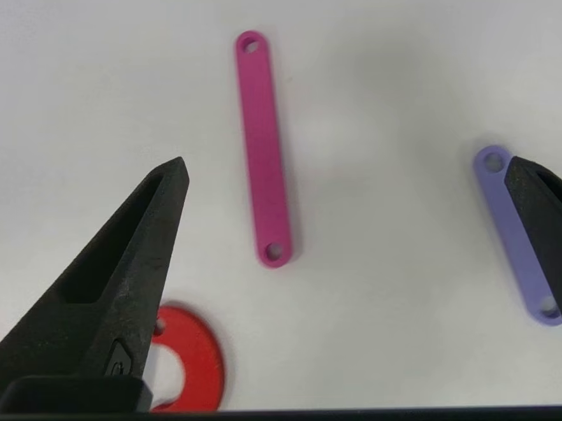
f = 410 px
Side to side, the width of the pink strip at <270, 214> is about 0.02 m.
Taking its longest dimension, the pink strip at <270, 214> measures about 0.14 m.
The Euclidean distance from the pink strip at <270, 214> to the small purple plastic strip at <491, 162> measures 0.12 m.
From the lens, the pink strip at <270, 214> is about 0.22 m away.
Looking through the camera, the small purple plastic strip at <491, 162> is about 0.20 m away.
